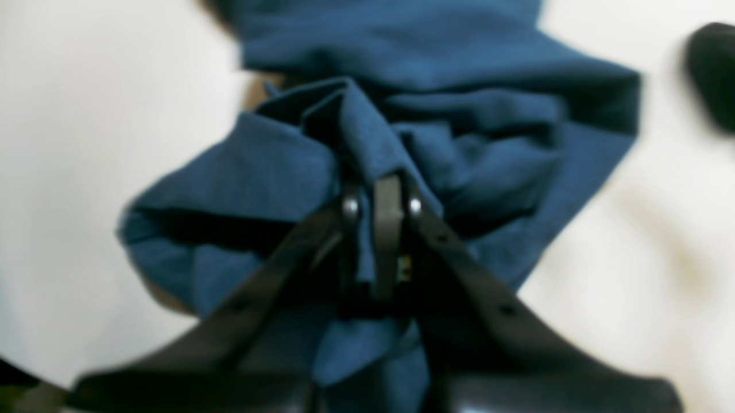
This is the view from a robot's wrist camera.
Checking the surface at x=29, y=371 against the surface at x=515, y=353, the farther from the camera turns out to be the surface at x=29, y=371.
Seen from the camera, the surface at x=656, y=277 lies at a depth of 19.9 cm.
In camera coordinates, the surface at x=60, y=202 has a depth of 16.0 cm.
Between the surface at x=36, y=110 and the surface at x=703, y=31, the one that lies farther from the camera is the surface at x=703, y=31.
The distance from the camera to the surface at x=23, y=137 is 16.2 cm.
The surface at x=23, y=137 and the surface at x=703, y=31 are 44.9 cm apart.
